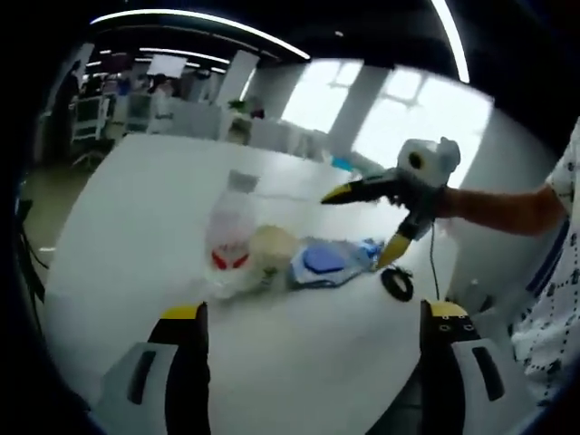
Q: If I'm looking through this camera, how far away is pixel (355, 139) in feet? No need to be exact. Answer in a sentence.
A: From where the picture was taken, pixel (355, 139) is about 9 feet away.
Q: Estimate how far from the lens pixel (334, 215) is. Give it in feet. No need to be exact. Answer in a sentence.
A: As far as I can tell, pixel (334, 215) is 2 feet from the camera.
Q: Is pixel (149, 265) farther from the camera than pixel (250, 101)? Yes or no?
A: No
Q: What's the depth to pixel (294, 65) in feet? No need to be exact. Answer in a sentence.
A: The distance from the camera to pixel (294, 65) comes out to 12 feet.
